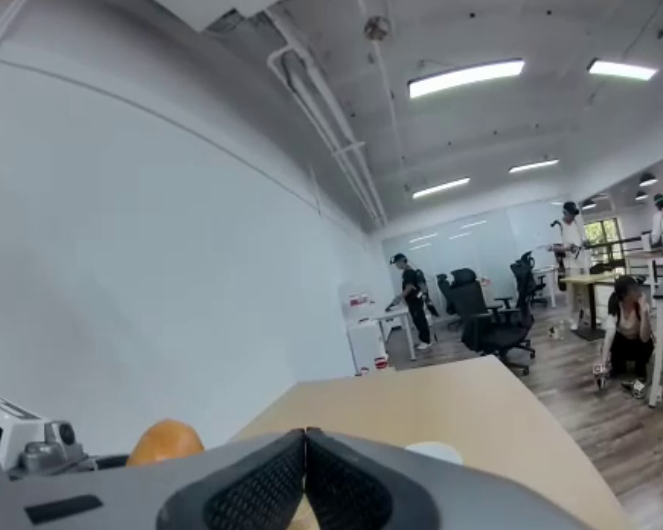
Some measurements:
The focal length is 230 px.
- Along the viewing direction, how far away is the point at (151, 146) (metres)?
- 0.711 metres.
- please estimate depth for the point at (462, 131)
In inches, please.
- 147.3 inches.
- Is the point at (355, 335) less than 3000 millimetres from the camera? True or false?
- True.
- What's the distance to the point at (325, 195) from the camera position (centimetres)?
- 287.1 centimetres.
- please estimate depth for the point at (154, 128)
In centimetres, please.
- 74.1 centimetres.
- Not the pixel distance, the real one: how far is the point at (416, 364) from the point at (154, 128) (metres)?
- 3.374 metres.
